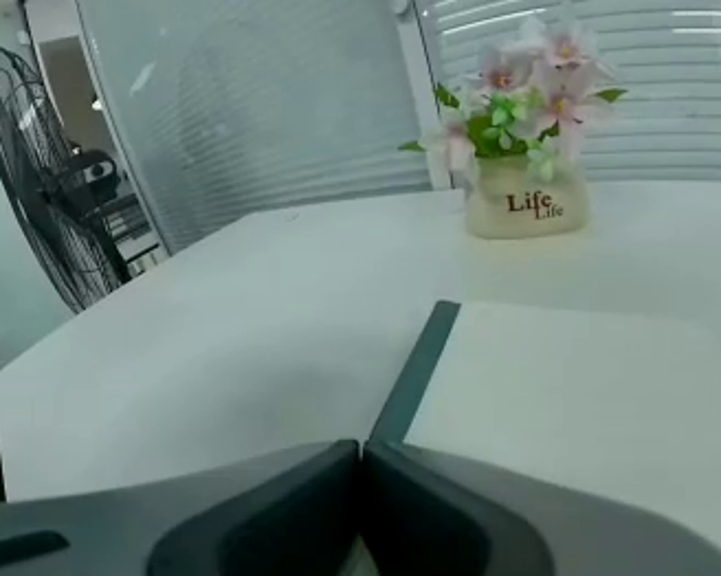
Taking 40 cm as the threshold, is the point at 447,399 beyond it from the camera? no
depth of the flower pot
Use cm. about 26.7 cm
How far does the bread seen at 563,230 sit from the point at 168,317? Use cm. bread not visible
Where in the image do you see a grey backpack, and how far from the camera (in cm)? grey backpack not found
